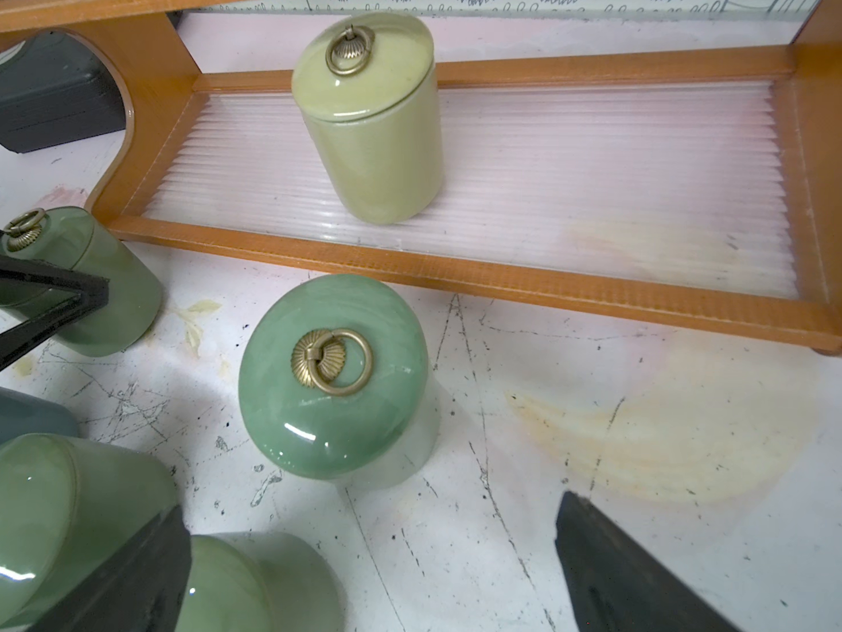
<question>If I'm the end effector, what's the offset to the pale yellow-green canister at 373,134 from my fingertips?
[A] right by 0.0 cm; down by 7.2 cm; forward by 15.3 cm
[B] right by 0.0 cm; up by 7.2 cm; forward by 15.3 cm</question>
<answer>B</answer>
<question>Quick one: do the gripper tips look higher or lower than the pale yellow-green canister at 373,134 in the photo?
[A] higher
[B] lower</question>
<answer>B</answer>
